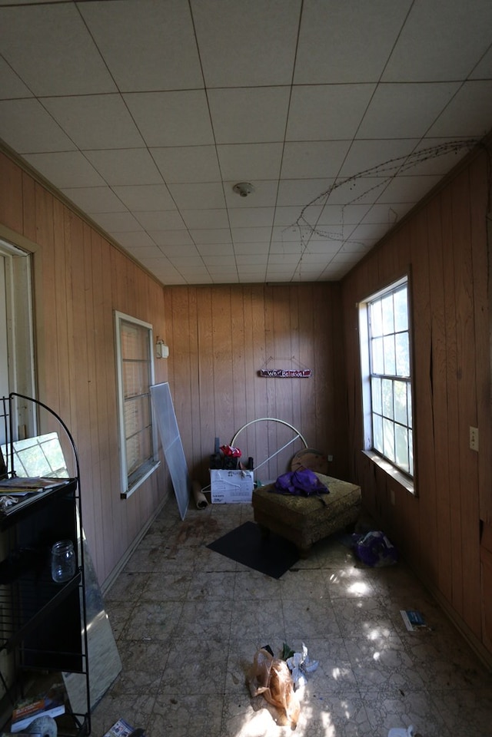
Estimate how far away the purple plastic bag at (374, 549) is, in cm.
236.1
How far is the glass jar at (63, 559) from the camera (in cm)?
133.5
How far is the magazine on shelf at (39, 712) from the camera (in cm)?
132.3
